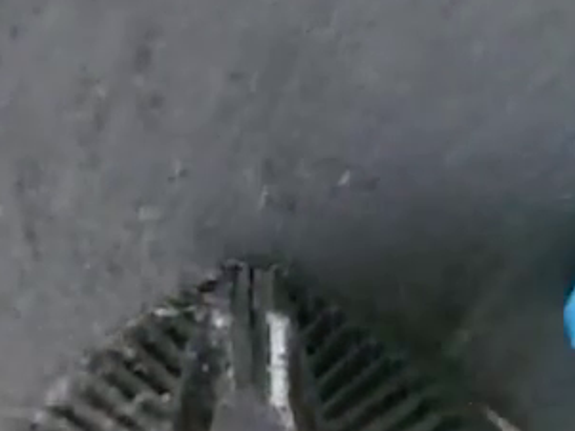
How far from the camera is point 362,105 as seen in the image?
109mm

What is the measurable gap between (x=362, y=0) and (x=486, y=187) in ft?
0.10

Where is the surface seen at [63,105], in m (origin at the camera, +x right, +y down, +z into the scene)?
(-0.028, -0.014, 0.111)

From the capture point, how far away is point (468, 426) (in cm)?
9.6

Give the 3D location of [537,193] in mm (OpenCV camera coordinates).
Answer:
(33, -3, 114)

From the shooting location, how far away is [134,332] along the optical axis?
4.41 inches

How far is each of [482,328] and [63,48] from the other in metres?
0.07

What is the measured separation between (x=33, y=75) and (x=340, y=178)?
0.04 m

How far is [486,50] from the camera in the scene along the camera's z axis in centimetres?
10.5

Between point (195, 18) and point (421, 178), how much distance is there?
0.04 meters

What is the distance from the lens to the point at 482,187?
114mm

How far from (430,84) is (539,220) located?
25 millimetres

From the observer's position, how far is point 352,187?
0.376 feet

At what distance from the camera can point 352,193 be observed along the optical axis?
0.377 ft

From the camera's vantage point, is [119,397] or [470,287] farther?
[470,287]

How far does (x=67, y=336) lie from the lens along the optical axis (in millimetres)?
128

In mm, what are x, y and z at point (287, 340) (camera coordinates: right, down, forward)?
(0, 16, 115)

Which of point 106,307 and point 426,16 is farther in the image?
point 106,307

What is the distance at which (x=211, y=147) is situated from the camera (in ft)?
0.37
